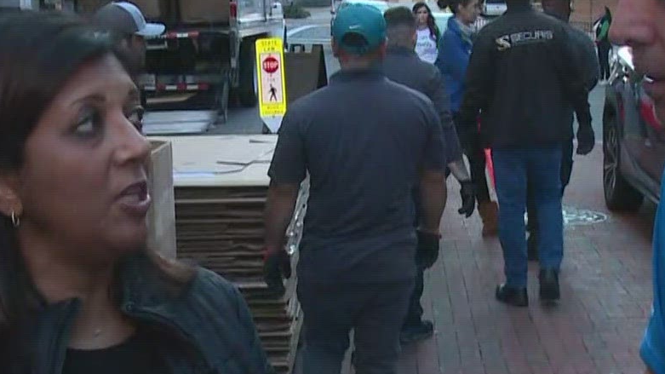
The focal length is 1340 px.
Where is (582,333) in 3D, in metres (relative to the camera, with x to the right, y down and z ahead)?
(1.44, 0.84, 7.68)

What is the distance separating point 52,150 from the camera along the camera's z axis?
1.96 meters

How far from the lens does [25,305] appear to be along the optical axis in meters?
1.94

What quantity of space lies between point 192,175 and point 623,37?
4.69 meters

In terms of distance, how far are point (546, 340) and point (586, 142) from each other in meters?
2.37

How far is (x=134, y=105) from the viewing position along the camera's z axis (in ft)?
6.93

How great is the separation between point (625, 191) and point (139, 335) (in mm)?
9953

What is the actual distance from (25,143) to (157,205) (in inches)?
118

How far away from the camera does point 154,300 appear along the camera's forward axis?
2020 mm

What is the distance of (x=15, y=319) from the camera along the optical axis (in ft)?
6.25

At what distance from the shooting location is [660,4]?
5.81 feet

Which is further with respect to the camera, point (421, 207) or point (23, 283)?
point (421, 207)

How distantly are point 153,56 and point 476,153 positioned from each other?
29.6 ft

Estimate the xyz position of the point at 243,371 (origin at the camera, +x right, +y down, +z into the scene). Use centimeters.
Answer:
(-14, 29, 207)

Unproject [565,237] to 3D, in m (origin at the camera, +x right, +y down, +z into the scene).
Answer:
(1.86, 0.40, 10.66)

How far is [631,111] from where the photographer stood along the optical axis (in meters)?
10.7

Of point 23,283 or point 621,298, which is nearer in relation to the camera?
point 23,283

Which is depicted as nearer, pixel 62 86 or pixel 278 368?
pixel 62 86

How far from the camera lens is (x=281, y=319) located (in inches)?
247

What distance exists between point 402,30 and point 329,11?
35.1m

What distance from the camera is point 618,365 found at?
704 cm

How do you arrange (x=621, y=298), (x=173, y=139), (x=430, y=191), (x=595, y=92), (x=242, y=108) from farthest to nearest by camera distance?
(x=595, y=92), (x=242, y=108), (x=621, y=298), (x=173, y=139), (x=430, y=191)

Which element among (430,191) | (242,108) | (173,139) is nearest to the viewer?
(430,191)
